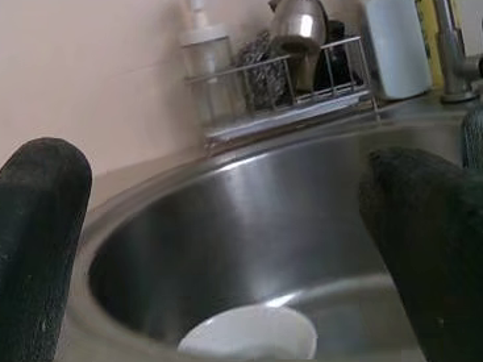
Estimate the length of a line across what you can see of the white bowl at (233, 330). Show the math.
True size ≈ 11.9 cm
Edges: (188, 331), (316, 329)
Apparent size = √((316 - 188)² + (331 - 329)²) = 128 px
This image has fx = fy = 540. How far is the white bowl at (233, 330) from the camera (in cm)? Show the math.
Depth = focal length · true size / apparent size = 540 · 11.9 / 128 = 50.2 cm
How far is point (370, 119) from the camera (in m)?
0.592
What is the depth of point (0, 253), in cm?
6.5
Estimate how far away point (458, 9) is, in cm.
68.6
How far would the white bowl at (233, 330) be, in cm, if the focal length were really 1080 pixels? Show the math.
Depth = focal length · true size / apparent size = 1080 · 11.9 / 128 = 100.4 cm
